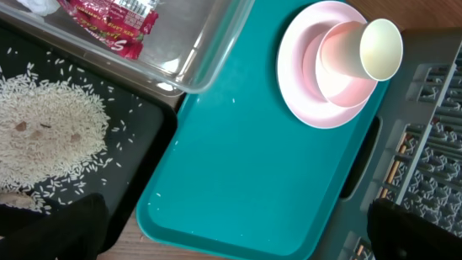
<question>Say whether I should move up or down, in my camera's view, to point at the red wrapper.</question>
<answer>up</answer>
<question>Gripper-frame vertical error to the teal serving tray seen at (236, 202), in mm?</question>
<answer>222 millimeters down</answer>
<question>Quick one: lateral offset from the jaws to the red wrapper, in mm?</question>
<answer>122 millimeters left</answer>
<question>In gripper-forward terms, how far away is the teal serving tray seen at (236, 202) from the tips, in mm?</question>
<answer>roughly 230 millimeters</answer>
